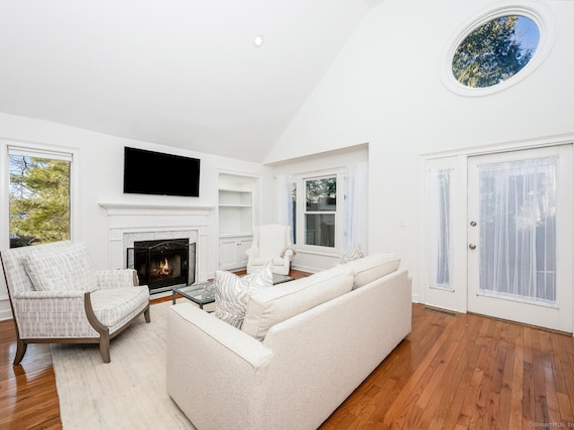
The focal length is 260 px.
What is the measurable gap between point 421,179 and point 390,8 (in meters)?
2.51

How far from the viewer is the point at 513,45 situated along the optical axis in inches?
122

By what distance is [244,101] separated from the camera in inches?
166

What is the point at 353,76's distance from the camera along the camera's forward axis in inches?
168

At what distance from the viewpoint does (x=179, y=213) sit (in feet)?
14.7

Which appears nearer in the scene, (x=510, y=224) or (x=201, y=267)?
(x=510, y=224)

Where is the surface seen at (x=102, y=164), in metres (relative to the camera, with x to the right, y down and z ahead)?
(-2.64, -0.72, 3.67)

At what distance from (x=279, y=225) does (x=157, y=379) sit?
12.2ft

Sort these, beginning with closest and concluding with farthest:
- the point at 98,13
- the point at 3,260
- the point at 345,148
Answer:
1. the point at 3,260
2. the point at 98,13
3. the point at 345,148

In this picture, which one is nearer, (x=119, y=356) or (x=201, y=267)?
(x=119, y=356)

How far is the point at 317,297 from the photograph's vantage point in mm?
1543

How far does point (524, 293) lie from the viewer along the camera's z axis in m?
3.02

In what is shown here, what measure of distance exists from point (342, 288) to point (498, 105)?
2.98 metres

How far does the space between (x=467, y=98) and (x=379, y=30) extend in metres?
1.68

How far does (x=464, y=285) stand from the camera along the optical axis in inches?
132

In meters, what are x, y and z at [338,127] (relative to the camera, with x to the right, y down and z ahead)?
(0.86, -1.48, 4.50)

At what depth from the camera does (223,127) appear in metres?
4.50

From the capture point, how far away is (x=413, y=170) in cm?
369

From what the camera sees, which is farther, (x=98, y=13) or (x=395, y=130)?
(x=395, y=130)

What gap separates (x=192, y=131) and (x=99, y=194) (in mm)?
1685

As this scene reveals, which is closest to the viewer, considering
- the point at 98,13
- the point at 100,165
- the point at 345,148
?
the point at 98,13

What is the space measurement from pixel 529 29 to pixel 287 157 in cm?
363

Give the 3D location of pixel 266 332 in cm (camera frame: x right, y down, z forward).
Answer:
(-10, 57, 128)
